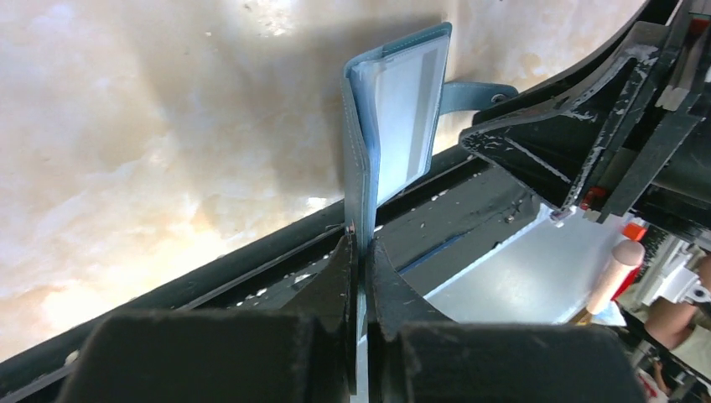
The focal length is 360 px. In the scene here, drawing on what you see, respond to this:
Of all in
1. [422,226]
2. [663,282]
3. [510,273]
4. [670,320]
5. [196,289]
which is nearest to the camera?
[196,289]

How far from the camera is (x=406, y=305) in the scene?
0.08 m

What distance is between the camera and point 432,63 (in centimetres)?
19.3

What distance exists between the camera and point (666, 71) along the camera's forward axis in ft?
0.44

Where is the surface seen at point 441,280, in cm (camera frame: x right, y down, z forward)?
(8.0, 7.9, 36.0)

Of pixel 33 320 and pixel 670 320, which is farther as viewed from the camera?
pixel 670 320

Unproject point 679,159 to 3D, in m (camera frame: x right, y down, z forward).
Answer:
(0.139, -0.018, 0.156)

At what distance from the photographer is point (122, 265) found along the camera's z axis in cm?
17.6

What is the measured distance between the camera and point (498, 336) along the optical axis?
3.2 centimetres

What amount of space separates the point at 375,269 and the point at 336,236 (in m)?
0.15

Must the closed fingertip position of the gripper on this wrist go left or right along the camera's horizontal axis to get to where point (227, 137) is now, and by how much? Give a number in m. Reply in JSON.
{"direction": "left", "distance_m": 0.064}

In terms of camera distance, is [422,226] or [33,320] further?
[422,226]

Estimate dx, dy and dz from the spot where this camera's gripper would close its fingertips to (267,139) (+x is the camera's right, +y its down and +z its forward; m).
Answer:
(-0.048, -0.051, 0.036)

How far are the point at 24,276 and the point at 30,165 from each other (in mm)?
53

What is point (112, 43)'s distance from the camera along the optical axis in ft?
0.43

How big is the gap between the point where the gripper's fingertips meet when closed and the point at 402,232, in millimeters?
145

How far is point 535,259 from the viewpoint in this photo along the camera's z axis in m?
0.49

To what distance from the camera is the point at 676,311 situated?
1.20 m

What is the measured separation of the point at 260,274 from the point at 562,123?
19.5 cm

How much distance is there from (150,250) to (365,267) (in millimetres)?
125

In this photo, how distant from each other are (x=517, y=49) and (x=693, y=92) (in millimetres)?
150

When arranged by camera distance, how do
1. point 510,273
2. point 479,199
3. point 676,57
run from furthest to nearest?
1. point 510,273
2. point 479,199
3. point 676,57

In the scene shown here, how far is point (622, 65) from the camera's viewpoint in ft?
0.47

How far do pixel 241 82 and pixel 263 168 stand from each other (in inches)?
1.82

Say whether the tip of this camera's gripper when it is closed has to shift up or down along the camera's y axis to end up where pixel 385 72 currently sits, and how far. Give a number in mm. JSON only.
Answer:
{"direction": "up", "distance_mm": 82}

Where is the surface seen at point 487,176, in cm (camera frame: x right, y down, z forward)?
(11.1, -2.2, 31.9)

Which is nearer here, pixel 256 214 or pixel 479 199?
pixel 256 214
